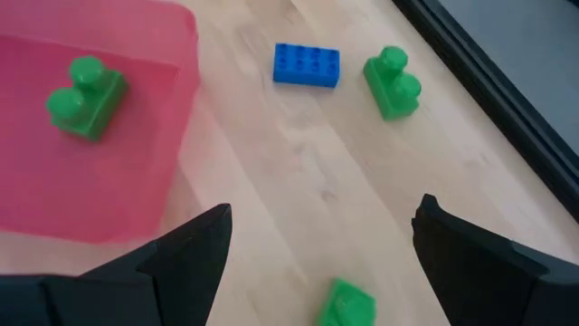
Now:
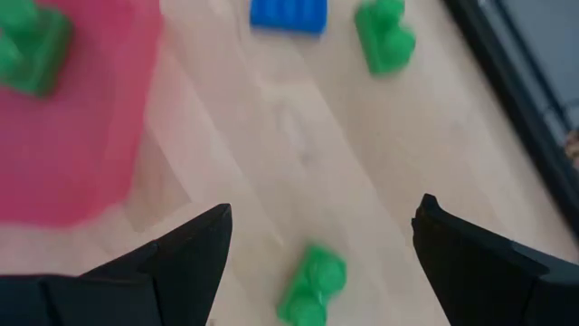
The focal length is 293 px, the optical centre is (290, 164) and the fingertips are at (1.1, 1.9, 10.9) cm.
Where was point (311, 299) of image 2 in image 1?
out of view
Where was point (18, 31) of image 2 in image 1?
[86, 85]
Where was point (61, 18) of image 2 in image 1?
[121, 76]
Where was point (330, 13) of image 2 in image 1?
[342, 68]
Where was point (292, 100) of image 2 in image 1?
[312, 142]
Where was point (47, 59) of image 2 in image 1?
[104, 108]
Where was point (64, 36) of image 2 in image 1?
[120, 91]
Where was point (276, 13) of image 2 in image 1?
[296, 68]
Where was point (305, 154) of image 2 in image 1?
[326, 191]
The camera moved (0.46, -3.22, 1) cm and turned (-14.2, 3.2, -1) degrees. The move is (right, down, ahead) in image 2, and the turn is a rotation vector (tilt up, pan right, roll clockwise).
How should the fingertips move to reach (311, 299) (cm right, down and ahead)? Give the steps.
In image 1: out of view, so can't triangulate
Depth ~ 21.1 cm
Right of the camera = (x - centre x) * depth / focal length = (311 - 290) * 21.1 / 293 = 1.5 cm
Down from the camera = (y - centre y) * depth / focal length = (299 - 164) * 21.1 / 293 = 9.7 cm
From the fingertips = (right, down, depth) - fingertips = (1.5, 9.7, 21.1) - (1.1, 1.9, 10.9) = (0.4, 7.8, 10.2) cm
If I closed now, would that point be between the fingertips? no
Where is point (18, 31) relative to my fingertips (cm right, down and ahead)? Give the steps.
In image 1: (86, 85)
Lens distortion: small
Without the rotation = (86, 85) rotated by (14.2, -3.2, 1) degrees = (38, -11)
Shift in y = -11 - 31 = -42 px
Pixels from centre = -11 - 164 = -175 px
Depth = (focal length * move down - pixels from centre * move ahead) / shift = (293 * (-3.22) - (-175) * 1) / (-42) = (-943.46 - (-175)) / (-42) = -768.46 / (-42) = 18.3 cm
Right of the camera ~ -17.2 cm
Down from the camera ~ -8.4 cm
From the fingertips = (right, down, depth) - fingertips = (-17.2, -8.4, 18.3) - (1.1, 1.9, 10.9) = (-18.3, -10.3, 7.4) cm
If I closed now, would that point be between the fingertips? no
